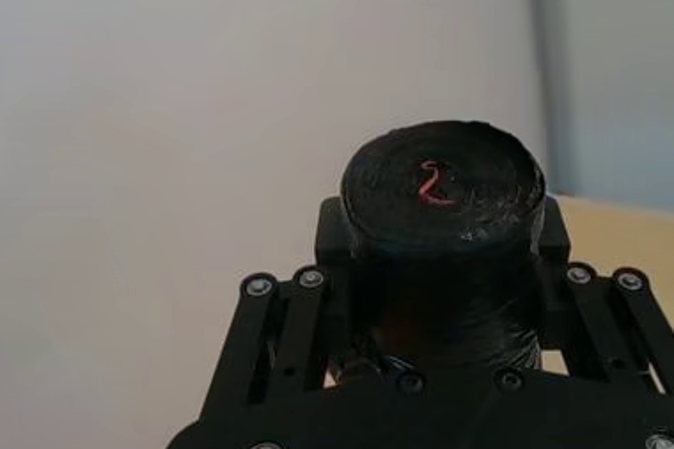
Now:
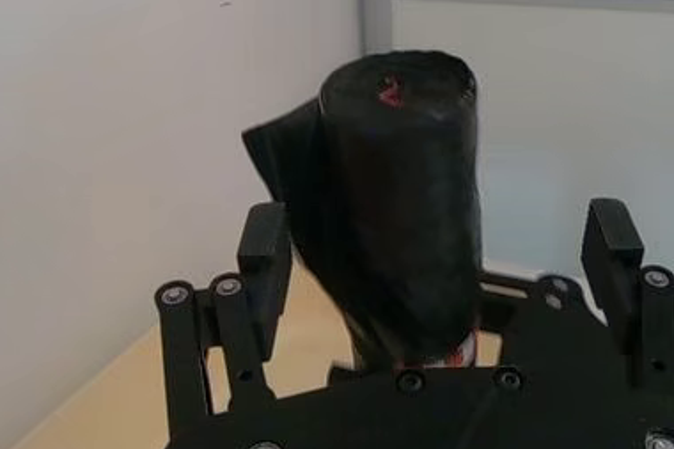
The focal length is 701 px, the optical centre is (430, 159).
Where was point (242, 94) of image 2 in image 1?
[442, 76]
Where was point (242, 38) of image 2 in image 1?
[440, 27]
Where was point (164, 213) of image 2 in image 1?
hidden
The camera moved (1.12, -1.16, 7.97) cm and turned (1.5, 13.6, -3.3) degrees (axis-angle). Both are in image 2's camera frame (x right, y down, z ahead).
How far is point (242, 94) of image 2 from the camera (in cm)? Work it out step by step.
In image 1: (442, 76)
Lens distortion: small
With the camera's turn undone = (442, 76) rotated by (-1.5, -13.6, 3.3) degrees = (278, 89)
Shift in x = 278 - 242 = 36 px
Pixels from centre = 278 - 430 = -152 px
Depth = (focal length * move right - pixels from centre * move ahead) / shift = (701 * 1.12 - (-152) * 7.97) / 36 = (785.12 - (-1211.44)) / 36 = 1996.56 / 36 = 55.5 cm
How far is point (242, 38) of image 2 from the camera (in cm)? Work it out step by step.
In image 1: (440, 27)
Lens distortion: small
With the camera's turn undone = (440, 27) rotated by (-1.5, -13.6, 3.3) degrees = (279, 39)
Shift in x = 279 - 242 = 37 px
Pixels from centre = 279 - 430 = -151 px
Depth = (focal length * move right - pixels from centre * move ahead) / shift = (701 * 1.12 - (-151) * 7.97) / 37 = (785.12 - (-1203.47)) / 37 = 1988.59 / 37 = 53.7 cm
